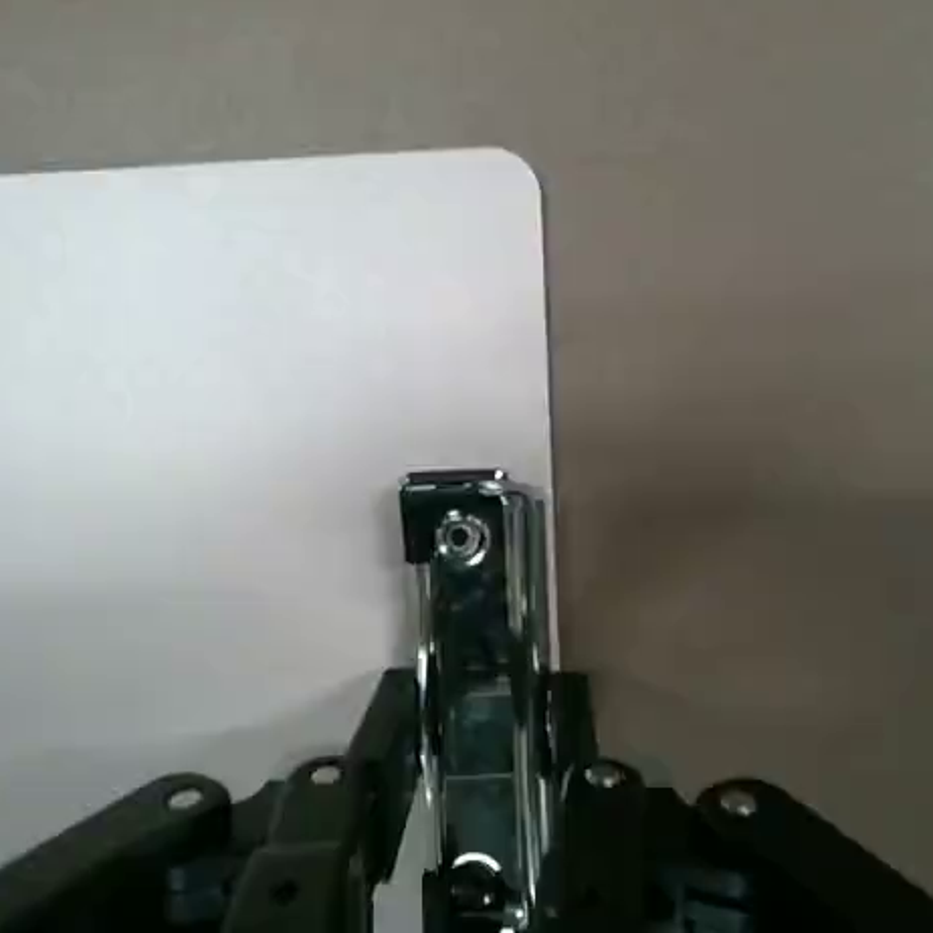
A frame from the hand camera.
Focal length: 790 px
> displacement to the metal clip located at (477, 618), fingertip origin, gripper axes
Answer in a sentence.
Go 0.001 meters to the left, 0.023 meters up and 0.011 meters back.
